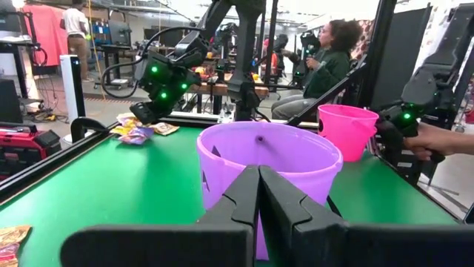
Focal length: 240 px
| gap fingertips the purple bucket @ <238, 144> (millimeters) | 268 |
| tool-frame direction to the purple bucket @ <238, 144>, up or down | down |
